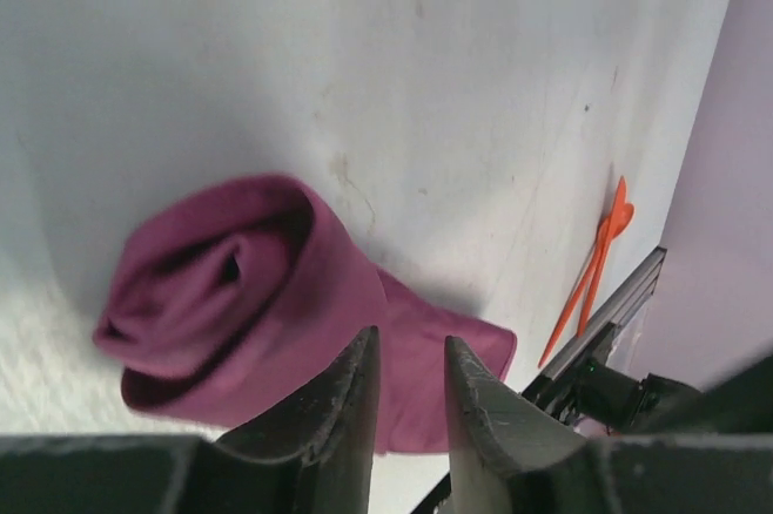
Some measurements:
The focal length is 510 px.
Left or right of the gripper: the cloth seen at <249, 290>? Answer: left
